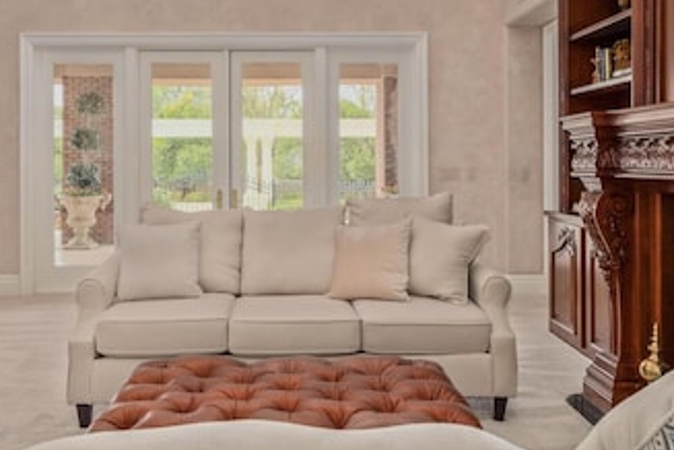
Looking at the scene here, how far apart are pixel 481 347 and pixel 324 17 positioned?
4.02 meters

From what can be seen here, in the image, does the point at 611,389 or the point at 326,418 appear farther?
the point at 611,389

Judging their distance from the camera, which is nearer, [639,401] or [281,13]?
[639,401]

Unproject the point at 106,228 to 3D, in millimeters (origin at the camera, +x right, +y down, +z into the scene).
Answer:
(-2025, 23, 6990)

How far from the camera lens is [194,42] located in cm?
674

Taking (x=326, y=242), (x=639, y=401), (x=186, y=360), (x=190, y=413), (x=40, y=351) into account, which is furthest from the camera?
(x=40, y=351)

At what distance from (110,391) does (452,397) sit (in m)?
1.60

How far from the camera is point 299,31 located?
677 cm

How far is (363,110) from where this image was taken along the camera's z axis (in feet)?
23.2

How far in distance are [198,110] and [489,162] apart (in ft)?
8.40

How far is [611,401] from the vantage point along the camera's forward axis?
3.52 metres

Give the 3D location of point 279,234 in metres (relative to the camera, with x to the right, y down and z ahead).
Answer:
(-0.30, 0.04, 4.11)

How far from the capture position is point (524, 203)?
6.91m

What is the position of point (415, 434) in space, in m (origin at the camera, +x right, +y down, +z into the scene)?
(0.08, 0.21, 0.85)

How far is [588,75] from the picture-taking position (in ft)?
16.0

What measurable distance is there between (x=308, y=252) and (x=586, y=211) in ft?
4.43

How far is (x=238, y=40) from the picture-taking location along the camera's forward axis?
6769mm

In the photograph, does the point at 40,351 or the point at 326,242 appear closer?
the point at 326,242

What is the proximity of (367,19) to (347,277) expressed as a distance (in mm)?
3532

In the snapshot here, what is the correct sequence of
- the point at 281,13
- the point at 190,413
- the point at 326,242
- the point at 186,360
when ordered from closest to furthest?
the point at 190,413 → the point at 186,360 → the point at 326,242 → the point at 281,13

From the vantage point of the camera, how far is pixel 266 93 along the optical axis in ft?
22.9

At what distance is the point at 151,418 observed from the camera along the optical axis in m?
2.18

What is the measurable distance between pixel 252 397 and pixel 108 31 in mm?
4998
